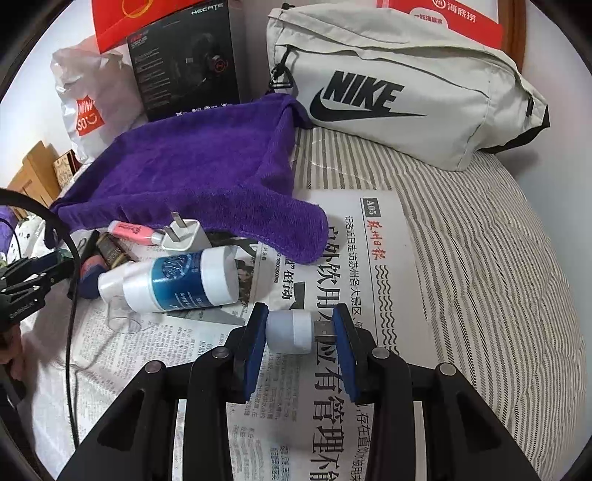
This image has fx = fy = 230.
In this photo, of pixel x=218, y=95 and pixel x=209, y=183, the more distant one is pixel x=218, y=95.
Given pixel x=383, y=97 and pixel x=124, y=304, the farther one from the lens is pixel x=383, y=97.
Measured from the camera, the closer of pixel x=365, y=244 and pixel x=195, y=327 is pixel x=195, y=327.
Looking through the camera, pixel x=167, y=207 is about 0.16 metres away.
